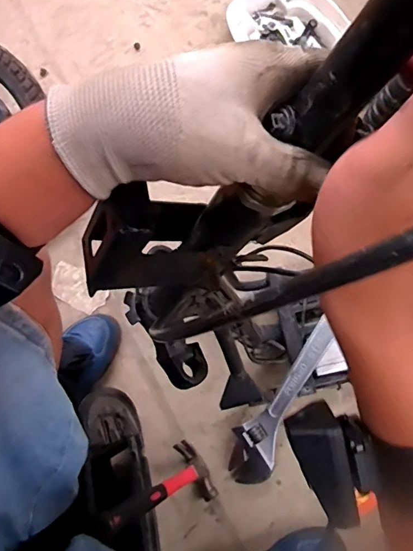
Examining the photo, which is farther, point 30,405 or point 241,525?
point 241,525

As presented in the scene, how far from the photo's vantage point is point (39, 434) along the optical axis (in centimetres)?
42.6

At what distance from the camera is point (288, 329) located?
2.576 ft

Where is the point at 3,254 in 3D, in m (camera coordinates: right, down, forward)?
(-0.107, -0.011, 0.234)

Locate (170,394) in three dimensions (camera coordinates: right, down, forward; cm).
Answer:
(-6.8, 22.3, 82.2)

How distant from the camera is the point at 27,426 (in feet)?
1.38

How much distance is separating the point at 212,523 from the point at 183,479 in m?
0.13

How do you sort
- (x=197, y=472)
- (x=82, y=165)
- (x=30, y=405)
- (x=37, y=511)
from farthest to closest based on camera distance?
1. (x=197, y=472)
2. (x=37, y=511)
3. (x=30, y=405)
4. (x=82, y=165)

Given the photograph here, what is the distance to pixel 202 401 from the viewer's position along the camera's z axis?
0.81m

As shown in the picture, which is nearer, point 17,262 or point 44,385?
point 17,262

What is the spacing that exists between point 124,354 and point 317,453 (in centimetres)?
64.3

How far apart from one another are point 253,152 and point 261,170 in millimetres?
11

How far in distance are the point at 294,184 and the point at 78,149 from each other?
11.0cm

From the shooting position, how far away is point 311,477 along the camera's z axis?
253 mm

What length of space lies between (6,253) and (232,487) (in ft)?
2.25

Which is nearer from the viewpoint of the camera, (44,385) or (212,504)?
(44,385)

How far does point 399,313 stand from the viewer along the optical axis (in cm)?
20.2

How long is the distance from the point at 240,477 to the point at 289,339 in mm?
258

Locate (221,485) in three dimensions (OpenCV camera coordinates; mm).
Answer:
(26, 379, 783)

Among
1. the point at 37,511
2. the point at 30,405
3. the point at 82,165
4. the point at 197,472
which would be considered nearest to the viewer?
the point at 82,165

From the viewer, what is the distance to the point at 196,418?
0.81 metres

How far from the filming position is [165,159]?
0.705ft

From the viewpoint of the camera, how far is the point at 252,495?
2.573 ft
